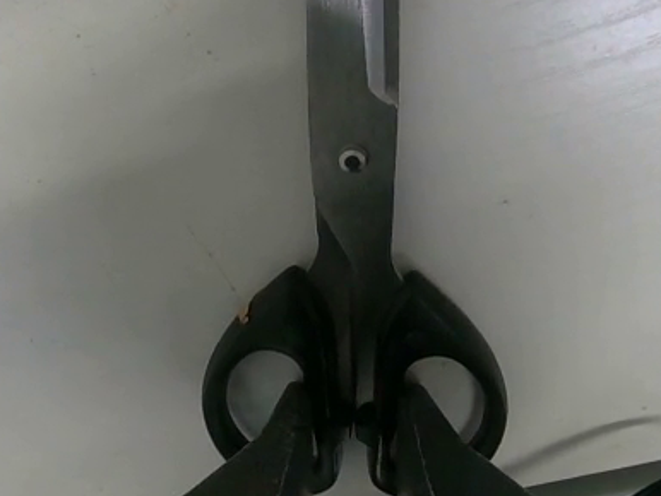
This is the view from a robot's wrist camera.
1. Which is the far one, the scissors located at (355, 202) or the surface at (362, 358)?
surface at (362, 358)
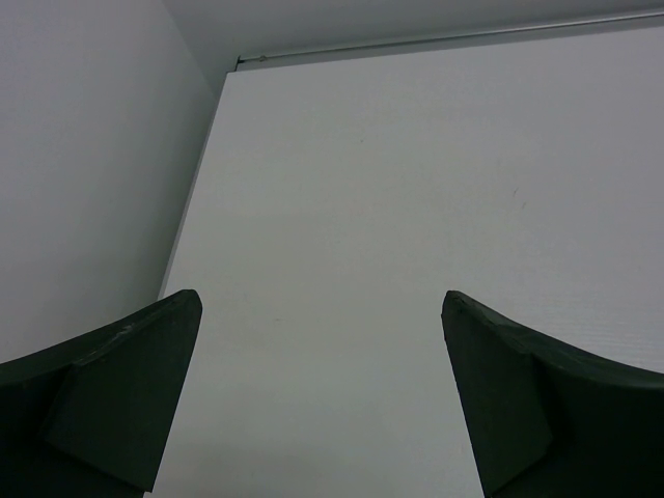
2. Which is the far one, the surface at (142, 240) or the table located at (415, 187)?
surface at (142, 240)
